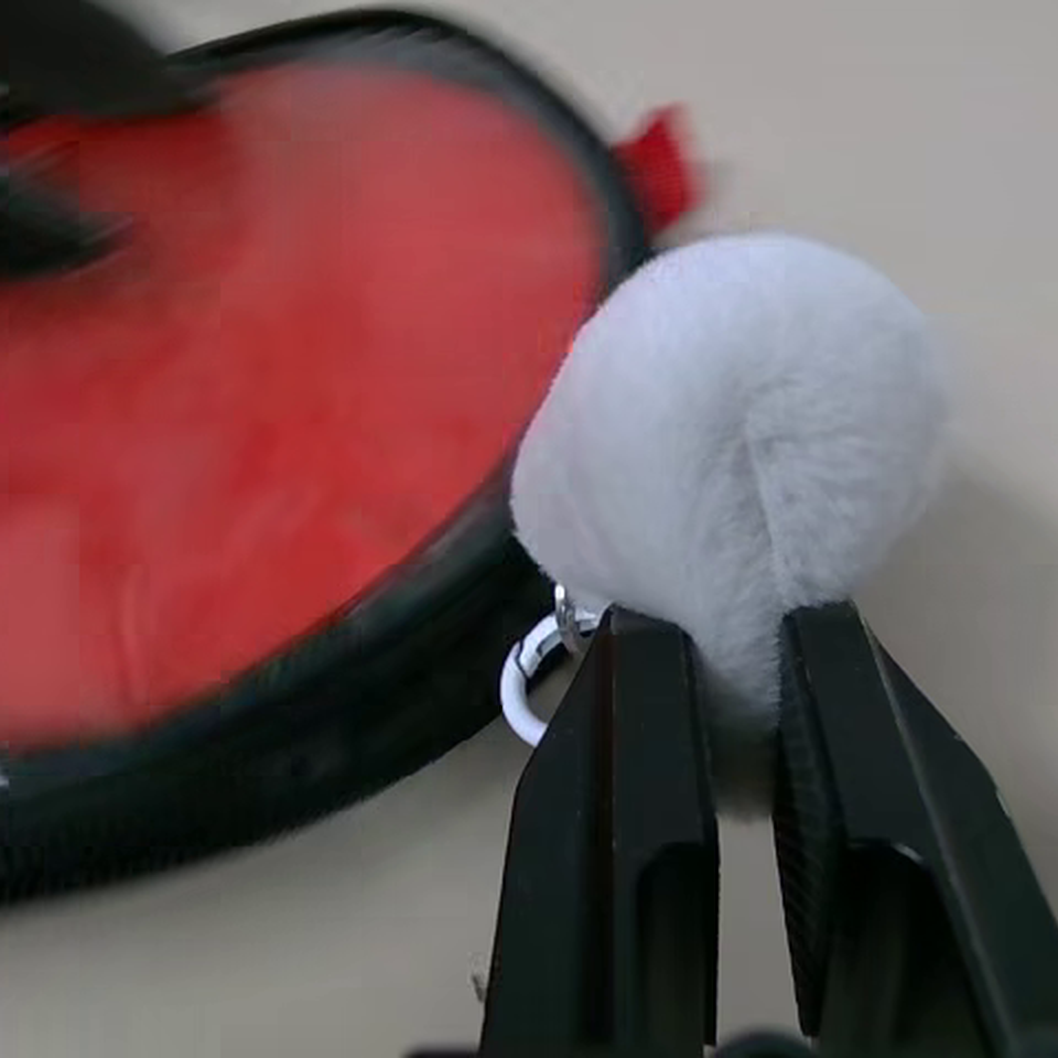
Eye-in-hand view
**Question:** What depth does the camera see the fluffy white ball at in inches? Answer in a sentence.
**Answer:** The distance between the lens and the fluffy white ball is 3.1 inches.

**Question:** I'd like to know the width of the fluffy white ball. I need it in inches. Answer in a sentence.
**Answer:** The fluffy white ball is approximately 1.4 inches in width.

